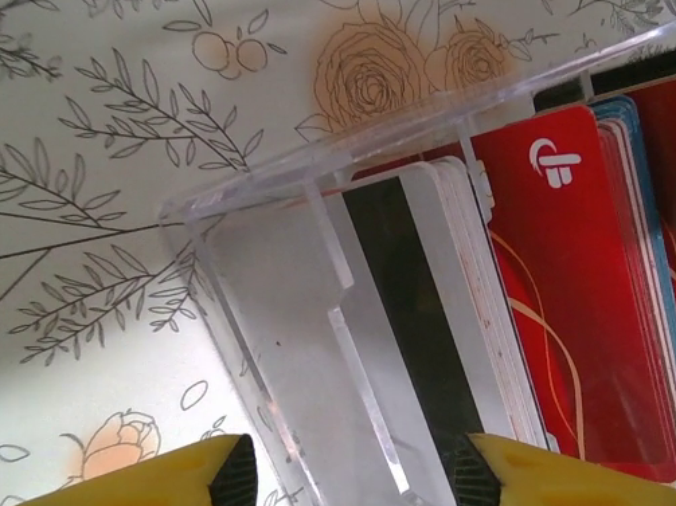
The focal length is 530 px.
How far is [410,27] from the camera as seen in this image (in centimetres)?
15.9

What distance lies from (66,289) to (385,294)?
7.0cm

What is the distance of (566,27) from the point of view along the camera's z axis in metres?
0.19

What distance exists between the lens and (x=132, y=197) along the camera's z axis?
122mm

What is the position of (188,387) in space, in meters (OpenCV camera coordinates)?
(-0.037, 0.033, 0.130)

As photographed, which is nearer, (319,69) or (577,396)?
(577,396)

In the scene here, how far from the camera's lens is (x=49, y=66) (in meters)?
0.11

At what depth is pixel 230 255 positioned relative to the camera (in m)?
0.13

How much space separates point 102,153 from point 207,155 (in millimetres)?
24

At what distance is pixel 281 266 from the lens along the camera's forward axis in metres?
0.12

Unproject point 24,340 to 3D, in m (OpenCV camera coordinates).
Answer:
(-0.067, 0.019, 0.112)

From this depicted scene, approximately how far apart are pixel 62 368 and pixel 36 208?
0.04 meters

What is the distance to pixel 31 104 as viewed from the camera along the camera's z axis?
0.366 ft

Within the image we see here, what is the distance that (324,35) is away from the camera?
145 millimetres

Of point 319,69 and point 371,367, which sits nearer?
point 371,367

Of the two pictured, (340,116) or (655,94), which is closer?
(655,94)

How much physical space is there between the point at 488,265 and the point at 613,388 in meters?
0.04

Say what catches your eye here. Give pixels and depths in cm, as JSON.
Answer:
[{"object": "credit cards", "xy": [570, 293], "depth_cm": 11.3}]
